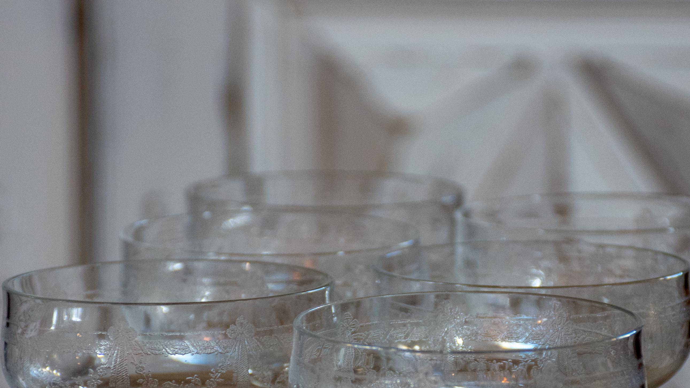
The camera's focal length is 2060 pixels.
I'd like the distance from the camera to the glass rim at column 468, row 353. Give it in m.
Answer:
0.487m.
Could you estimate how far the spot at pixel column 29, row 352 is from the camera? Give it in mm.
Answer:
547mm.
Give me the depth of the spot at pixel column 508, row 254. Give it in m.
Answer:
0.634m.
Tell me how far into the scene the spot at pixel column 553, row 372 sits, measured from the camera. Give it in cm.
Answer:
48.6cm.
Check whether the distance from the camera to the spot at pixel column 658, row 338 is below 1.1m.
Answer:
Yes.
